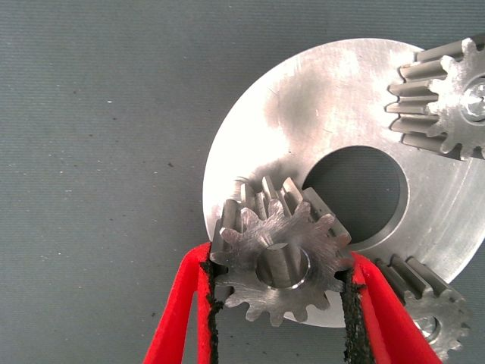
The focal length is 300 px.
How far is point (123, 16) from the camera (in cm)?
11.7
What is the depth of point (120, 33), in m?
0.118
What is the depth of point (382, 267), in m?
0.133
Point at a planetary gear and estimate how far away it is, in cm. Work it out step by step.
Location: (280, 242)
Endpoints: (214, 237), (349, 266)
Apparent span = √((349 − 214)² + (266 − 237)²) = 138 px
Physical span ≈ 4.0 cm
Distance = focal length × physical span ÷ apparent span = 300 × 4.0 ÷ 138 = 8.7 cm
